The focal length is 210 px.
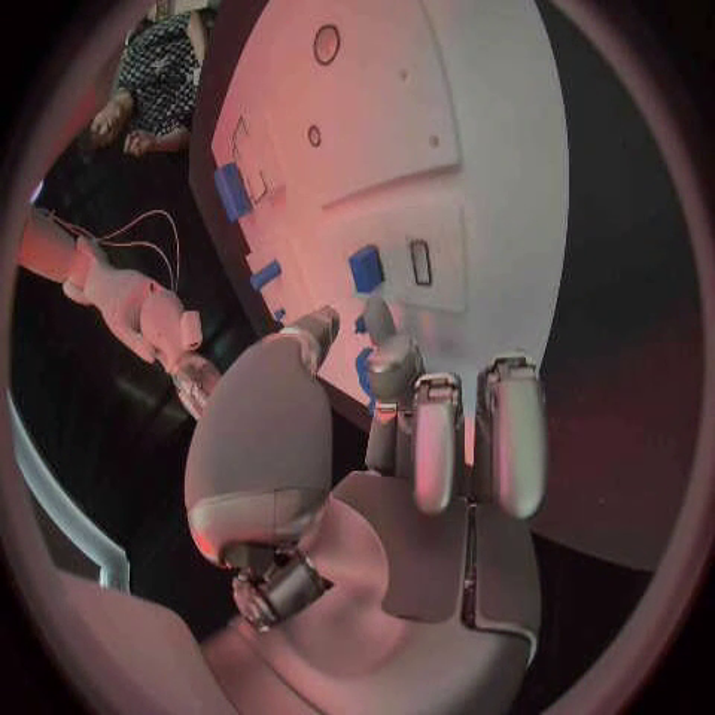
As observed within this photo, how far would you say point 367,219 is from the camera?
12.2 centimetres

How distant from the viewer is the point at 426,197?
0.092 m

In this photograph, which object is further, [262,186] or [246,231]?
[246,231]

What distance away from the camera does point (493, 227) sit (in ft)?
0.256

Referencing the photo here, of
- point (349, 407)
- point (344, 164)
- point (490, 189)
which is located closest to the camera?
point (490, 189)

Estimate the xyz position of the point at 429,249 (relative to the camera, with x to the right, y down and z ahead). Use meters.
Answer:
(0.039, -0.049, 0.105)

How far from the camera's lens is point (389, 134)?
0.258ft

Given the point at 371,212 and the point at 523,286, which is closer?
the point at 523,286

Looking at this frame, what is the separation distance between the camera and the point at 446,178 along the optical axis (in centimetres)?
8.0

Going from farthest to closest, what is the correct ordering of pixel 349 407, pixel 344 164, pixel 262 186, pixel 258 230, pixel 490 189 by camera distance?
pixel 349 407 → pixel 258 230 → pixel 262 186 → pixel 344 164 → pixel 490 189

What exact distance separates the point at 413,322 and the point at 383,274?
0.121 feet

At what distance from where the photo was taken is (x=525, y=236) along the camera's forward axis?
0.070 metres

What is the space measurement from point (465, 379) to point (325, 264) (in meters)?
0.146

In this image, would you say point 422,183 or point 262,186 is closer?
point 422,183

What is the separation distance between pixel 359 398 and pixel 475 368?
0.672ft

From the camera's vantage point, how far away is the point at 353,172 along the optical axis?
10.4cm

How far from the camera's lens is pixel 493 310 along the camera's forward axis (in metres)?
0.101

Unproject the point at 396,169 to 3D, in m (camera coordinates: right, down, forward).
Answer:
(0.019, -0.080, 0.088)

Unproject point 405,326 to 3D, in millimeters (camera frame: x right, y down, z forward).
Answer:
(36, -19, 157)

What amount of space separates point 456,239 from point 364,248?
0.063 metres

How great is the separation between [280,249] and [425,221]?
0.177 metres

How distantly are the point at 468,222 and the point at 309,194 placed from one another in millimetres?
125

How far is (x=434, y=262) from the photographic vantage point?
10.7 centimetres
